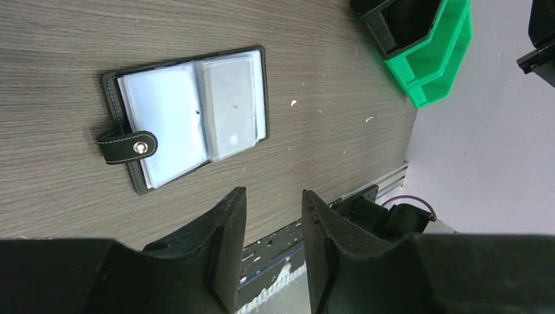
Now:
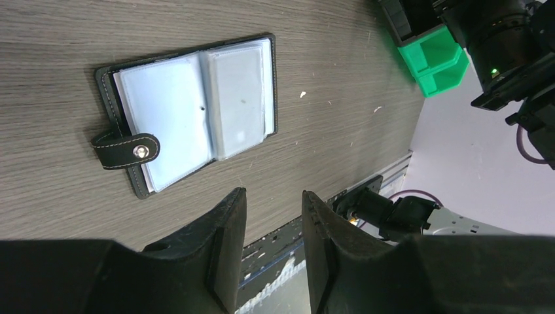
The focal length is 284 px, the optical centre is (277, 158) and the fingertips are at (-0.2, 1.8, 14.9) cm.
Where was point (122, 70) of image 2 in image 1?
[125, 76]
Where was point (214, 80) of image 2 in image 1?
[208, 87]
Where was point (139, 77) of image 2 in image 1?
[140, 82]
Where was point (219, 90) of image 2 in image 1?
[213, 96]
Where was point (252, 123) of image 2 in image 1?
[244, 127]
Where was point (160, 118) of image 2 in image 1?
[159, 120]
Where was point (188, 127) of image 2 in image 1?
[185, 129]
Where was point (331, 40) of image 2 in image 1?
[319, 53]
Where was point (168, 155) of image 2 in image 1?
[166, 154]
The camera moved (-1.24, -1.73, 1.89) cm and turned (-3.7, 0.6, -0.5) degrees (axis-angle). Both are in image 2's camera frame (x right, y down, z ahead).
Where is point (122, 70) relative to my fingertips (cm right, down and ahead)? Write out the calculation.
Match in image 1: (125, 76)
Lens distortion: small
Corrected for the turn = (125, 76) rotated by (3.7, -0.6, 0.5) degrees = (119, 54)
Parallax in y = 54 - 70 = -16 px
Pixels from centre = 54 - 158 = -104 px
Depth = (focal length * move down - pixels from centre * move ahead) / parallax = (284 * (-1.73) - (-104) * 1.89) / (-16) = (-491.32 - (-196.56)) / (-16) = -294.76 / (-16) = 18.4 cm
Right of the camera: about -10.2 cm
Down from the camera: about -5.8 cm
From the fingertips = (right, down, depth) - fingertips = (-10.2, -5.8, 18.4) - (-0.2, 1.8, 14.9) = (-10.0, -7.6, 3.5) cm
Between the fingers? no
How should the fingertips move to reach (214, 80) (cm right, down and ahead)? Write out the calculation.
Match in image 1: (208, 87)
Lens distortion: small
Corrected for the turn = (208, 87) rotated by (3.7, -0.6, 0.5) degrees = (204, 66)
Parallax in y = 66 - 80 = -14 px
Pixels from centre = 66 - 158 = -92 px
Depth = (focal length * move down - pixels from centre * move ahead) / parallax = (284 * (-1.73) - (-92) * 1.89) / (-14) = (-491.32 - (-173.88)) / (-14) = -317.44 / (-14) = 22.7 cm
Right of the camera = (x - centre x) * depth / focal length = (214 - 277) * 22.7 / 284 = -5.0 cm
Down from the camera = (y - centre y) * depth / focal length = (80 - 158) * 22.7 / 284 = -6.2 cm
From the fingertips = (right, down, depth) - fingertips = (-5.0, -6.2, 22.7) - (-0.2, 1.8, 14.9) = (-4.8, -8.0, 7.8) cm
Between the fingers? no
